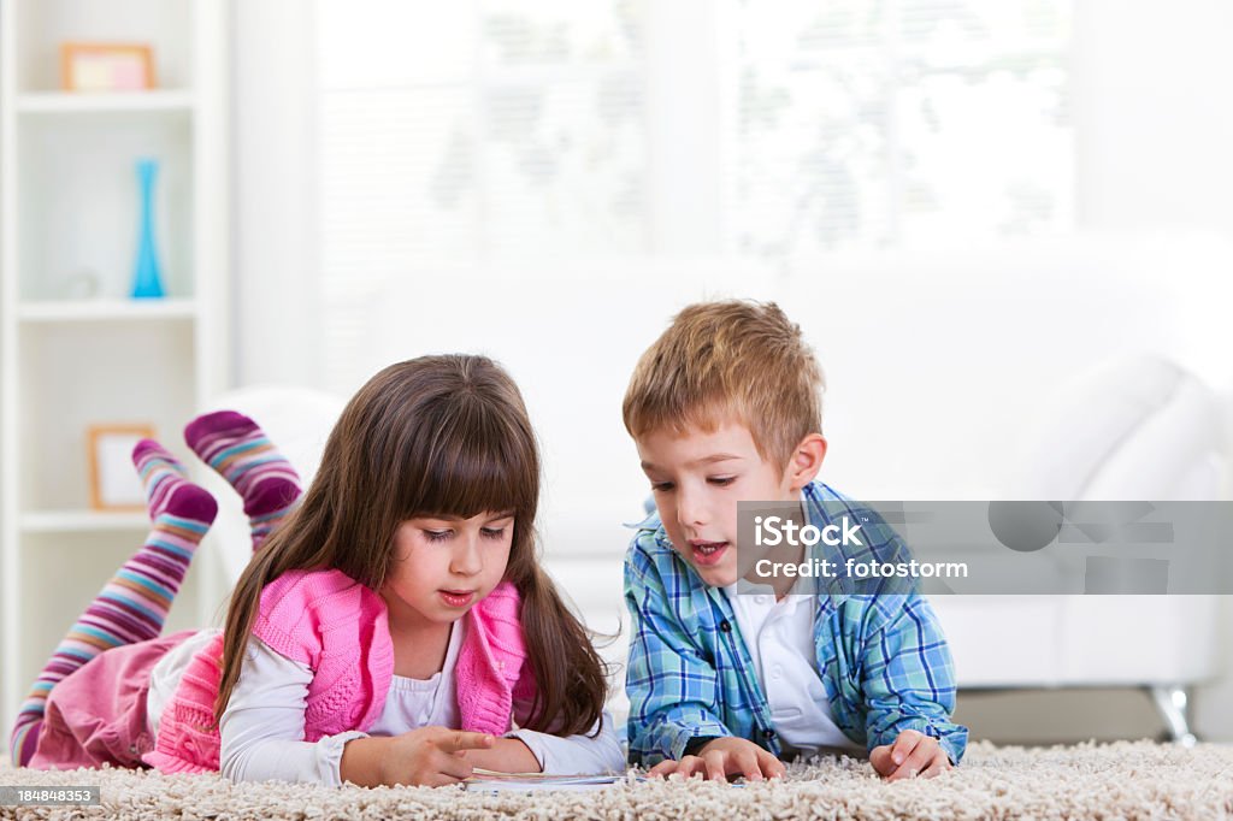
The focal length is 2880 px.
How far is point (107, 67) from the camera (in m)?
5.581
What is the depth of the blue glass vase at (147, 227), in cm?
553.9
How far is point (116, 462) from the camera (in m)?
5.534
